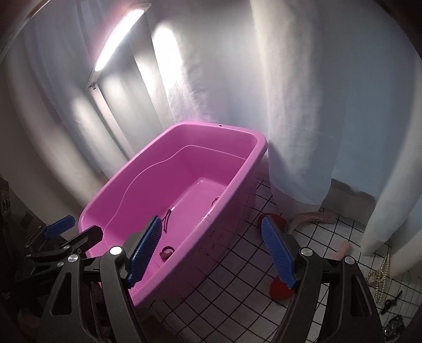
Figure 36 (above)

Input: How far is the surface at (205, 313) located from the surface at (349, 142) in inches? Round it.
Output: 17 inches
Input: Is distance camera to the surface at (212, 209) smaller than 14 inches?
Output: Yes
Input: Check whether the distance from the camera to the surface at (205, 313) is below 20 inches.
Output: Yes
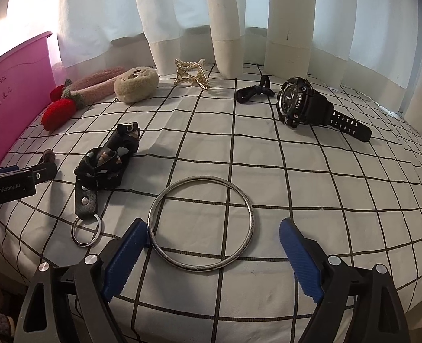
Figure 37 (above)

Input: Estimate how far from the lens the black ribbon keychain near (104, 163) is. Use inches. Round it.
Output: 5 inches
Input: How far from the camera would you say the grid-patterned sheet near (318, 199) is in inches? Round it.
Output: 5 inches
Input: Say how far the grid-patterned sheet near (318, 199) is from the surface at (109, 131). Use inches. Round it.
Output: 9 inches
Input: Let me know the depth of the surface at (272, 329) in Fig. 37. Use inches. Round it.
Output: 3 inches
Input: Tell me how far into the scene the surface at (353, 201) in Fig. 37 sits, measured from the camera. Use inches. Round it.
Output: 5 inches
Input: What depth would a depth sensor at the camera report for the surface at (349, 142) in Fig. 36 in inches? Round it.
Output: 8 inches
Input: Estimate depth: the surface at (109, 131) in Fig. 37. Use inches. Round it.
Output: 8 inches
